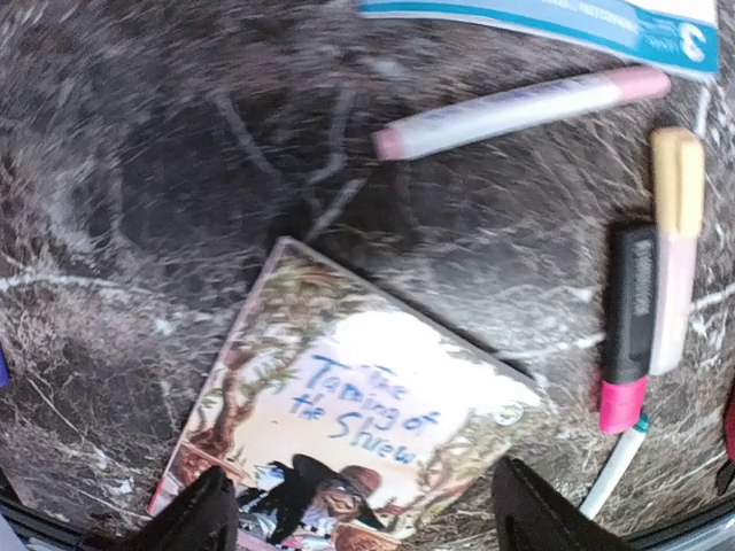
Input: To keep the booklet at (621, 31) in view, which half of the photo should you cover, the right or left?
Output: left
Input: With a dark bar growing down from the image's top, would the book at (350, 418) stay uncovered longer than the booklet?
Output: yes
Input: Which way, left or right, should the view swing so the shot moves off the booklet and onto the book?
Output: left
